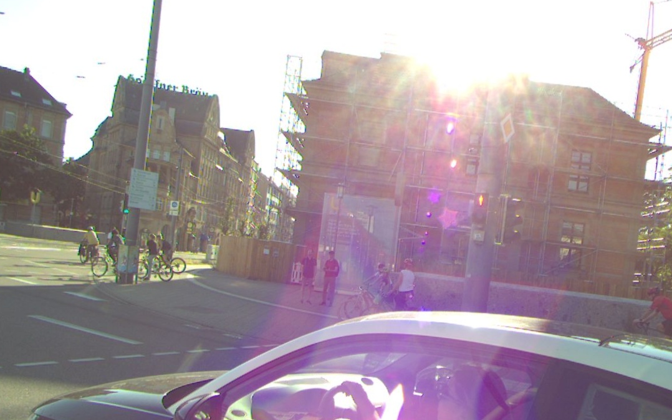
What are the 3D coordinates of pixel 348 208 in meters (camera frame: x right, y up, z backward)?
(0.61, 0.06, -26.77)

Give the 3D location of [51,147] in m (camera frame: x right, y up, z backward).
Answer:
(-36.30, 7.44, -86.21)

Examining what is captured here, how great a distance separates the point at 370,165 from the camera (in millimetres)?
36067

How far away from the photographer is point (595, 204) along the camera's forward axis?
3439 centimetres

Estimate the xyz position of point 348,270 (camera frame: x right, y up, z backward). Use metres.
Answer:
(0.60, -2.48, -26.47)

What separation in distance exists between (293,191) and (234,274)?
17.9 feet

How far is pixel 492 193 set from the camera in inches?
424

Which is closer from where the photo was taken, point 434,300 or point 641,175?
point 434,300

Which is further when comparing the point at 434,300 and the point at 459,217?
the point at 459,217

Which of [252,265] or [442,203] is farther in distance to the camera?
[442,203]

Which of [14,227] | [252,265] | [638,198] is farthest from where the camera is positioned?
[14,227]

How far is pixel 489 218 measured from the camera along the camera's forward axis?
10.8 m

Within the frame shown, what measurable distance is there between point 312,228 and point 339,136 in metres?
5.28

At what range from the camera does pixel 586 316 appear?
17065 mm

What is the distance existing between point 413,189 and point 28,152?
56.4 metres

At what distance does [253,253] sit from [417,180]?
10265 millimetres

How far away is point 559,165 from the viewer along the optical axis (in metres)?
34.9

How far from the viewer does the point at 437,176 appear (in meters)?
34.7

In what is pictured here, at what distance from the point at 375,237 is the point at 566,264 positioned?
43.4 feet

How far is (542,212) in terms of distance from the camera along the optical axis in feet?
114

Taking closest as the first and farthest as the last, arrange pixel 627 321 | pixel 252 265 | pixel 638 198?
pixel 627 321
pixel 252 265
pixel 638 198

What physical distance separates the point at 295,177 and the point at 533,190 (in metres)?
13.9

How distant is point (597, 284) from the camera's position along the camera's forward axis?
30.4 meters
